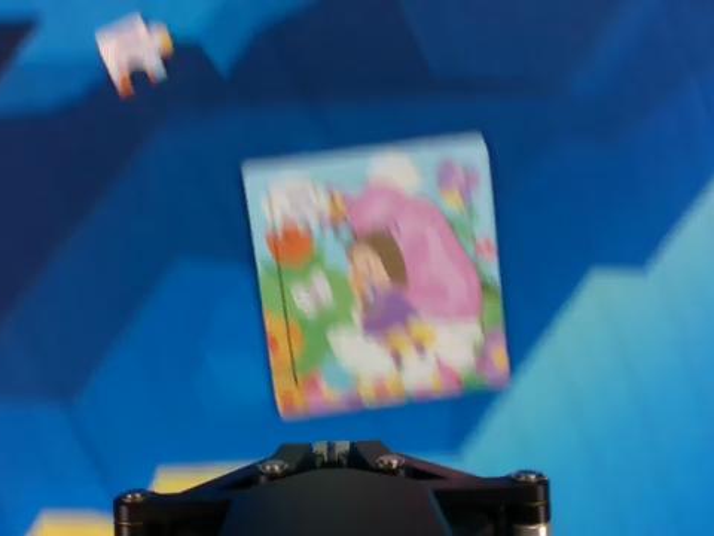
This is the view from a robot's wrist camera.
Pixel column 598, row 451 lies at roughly 0.39 m from the camera.
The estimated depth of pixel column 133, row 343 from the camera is 0.36 m.
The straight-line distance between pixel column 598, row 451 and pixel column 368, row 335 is 0.15 m.
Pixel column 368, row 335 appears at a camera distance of 0.38 m.
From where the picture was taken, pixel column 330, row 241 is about 0.37 m away.
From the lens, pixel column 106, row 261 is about 0.36 m away.
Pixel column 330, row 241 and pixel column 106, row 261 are 0.12 m apart.
